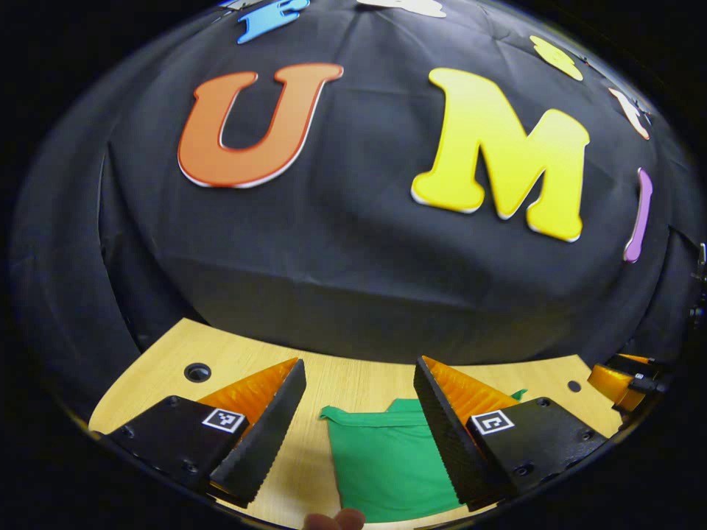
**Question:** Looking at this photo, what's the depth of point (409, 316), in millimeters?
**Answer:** 377mm

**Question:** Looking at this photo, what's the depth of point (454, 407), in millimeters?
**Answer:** 76mm

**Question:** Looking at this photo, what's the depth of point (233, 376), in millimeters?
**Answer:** 333mm

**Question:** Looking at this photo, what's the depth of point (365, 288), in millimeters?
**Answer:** 363mm

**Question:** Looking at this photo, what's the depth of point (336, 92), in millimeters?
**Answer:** 272mm

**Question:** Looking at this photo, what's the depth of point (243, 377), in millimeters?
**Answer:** 337mm

